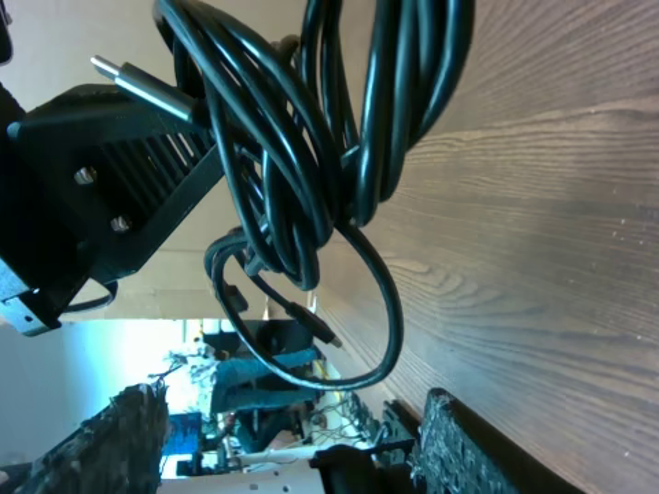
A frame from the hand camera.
Is the gap between the camera and the spot at (501, 136) smaller than 210 millimetres? Answer yes or no. no
Find how much deeper the spot at (442, 180) is than the spot at (551, 336) in this image. Roughly is fine. Write numbers in words. one hundred fifty-two millimetres
Compute the depth of the spot at (404, 142) in camera coordinates. Roughly is fine. Write numbers in words. ninety-eight millimetres
the camera and the spot at (639, 78) less than 460 millimetres apart? Answer yes or no. yes
Please compute the straight-line distance between the spot at (391, 229) and the spot at (639, 78). Roughly is fine. Write numbers in words. three hundred seventy-six millimetres
Is the spot at (533, 336) set back farther from the camera than the spot at (391, 229)? Answer yes or no. no
Q: distance between the spot at (501, 136) and the spot at (551, 336)? Roughly is fine. Write numbers in words. one hundred ninety-three millimetres
Compute the norm of the vector from the spot at (533, 336) to the spot at (442, 180). Roughly is fine. Write numbers in words. two hundred thirteen millimetres
